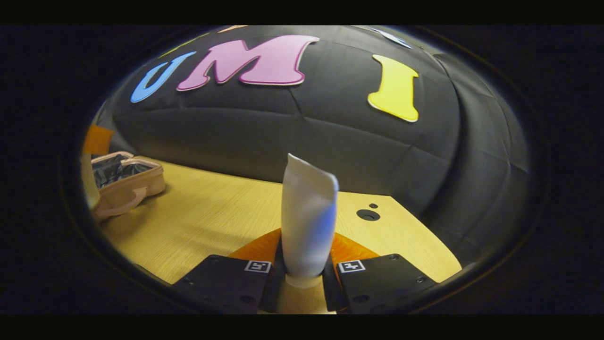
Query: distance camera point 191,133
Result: 35.8cm
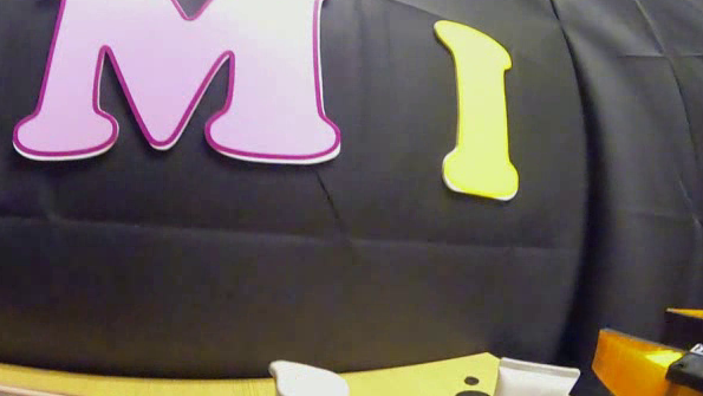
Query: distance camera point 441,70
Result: 50.6cm
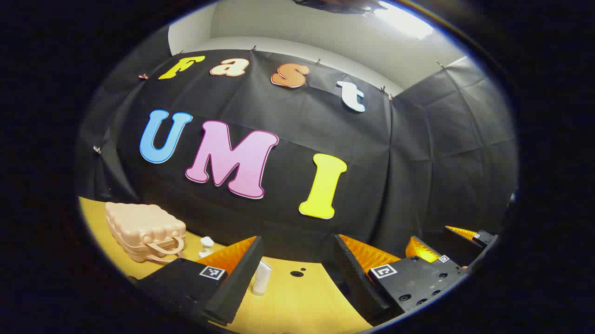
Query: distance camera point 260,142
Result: 61.4cm
